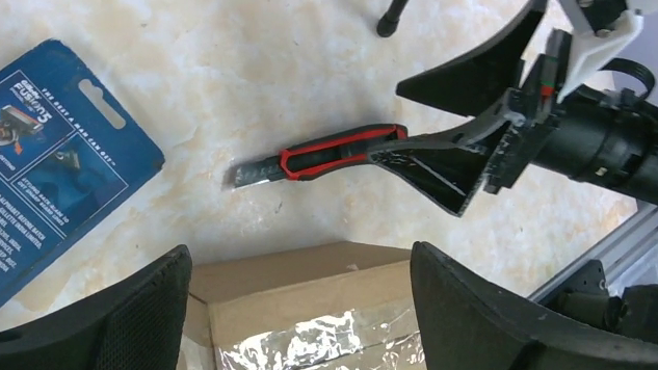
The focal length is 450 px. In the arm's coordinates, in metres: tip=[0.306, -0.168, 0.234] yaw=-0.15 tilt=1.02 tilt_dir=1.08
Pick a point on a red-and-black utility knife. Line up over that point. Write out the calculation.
Red-and-black utility knife: at (334, 153)
Going straight down, the gripper lands at: (163, 237)
Error right in the picture ≈ 0.142 m
Error up in the picture ≈ 0.074 m
Picture right, in the arm's axes = (cos(yaw), sin(yaw)) = (cos(-0.15), sin(-0.15)) = (0.989, -0.149)
Picture up, in the arm's axes = (-sin(yaw), cos(yaw)) = (0.149, 0.989)
Move = error right × picture right + error up × picture up = 0.142 × (0.989, -0.149) + 0.074 × (0.149, 0.989) = (0.151, 0.052) m
New position = tip + move = (0.306, -0.168) + (0.151, 0.052) = (0.457, -0.116) m
Length of the move = √(0.151² + 0.052²) = 0.160 m
Already lined up (within 0.02 m)? 0.160 ≥ 0.02, so no
